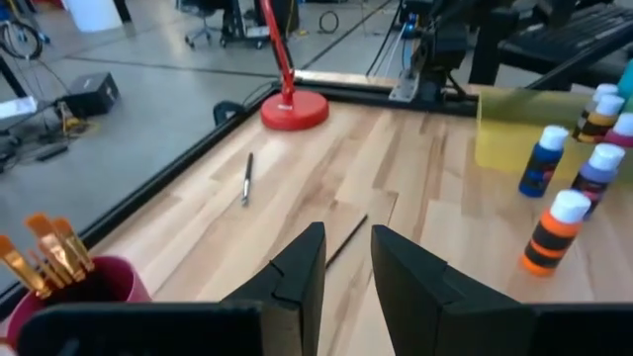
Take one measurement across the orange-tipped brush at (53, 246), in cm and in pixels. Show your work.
Real size ≈ 5.6 cm
Edge pixels: (32, 216), (78, 280)
Apparent size = sqrt((78 - 32)^2 + (280 - 216)^2) = 79 px
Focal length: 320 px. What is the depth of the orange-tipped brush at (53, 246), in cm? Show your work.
Depth = focal length * real size / apparent size = 320 * 5.6 / 79 = 22.7 cm
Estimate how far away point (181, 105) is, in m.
2.87
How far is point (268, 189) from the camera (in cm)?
50.3
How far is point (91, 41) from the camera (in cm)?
485.0
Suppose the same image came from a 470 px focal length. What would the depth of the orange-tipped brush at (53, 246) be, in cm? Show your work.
Depth = focal length * real size / apparent size = 470 * 5.6 / 79 = 33.3 cm
